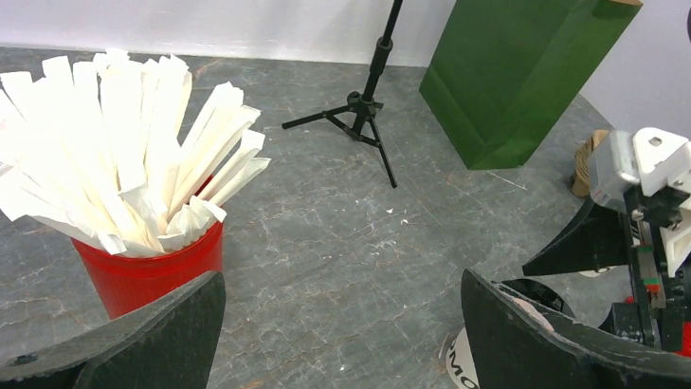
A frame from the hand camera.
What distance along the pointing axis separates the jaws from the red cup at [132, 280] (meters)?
0.072 m.

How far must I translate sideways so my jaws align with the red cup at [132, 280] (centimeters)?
From here, 14.6 cm left.

